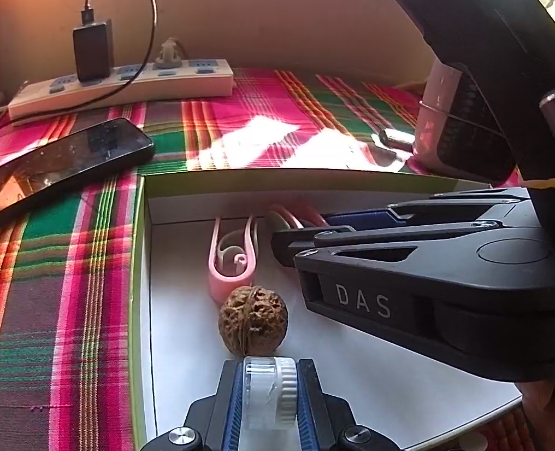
> How far off is the walnut at [253, 321] from whoever took this picture?
123 millimeters.
> distance from camera to the black phone at [54, 170]?
200 millimeters.
> Quick one: depth of point [143, 350]?
114 millimeters.
> What's the camera depth reading for the white cap at [270, 392]?
97 millimeters.
> Give me the range from the camera to point [102, 326].
136 millimeters.
> The black phone at [54, 170] from the walnut at [253, 321], distance?
185 millimeters.
> Please compute the straight-line distance between the white cap at [270, 392] and point [304, 421].
18 millimeters.
> In the actual world, point [162, 114] is how far from point [102, 326]?
226 millimeters.
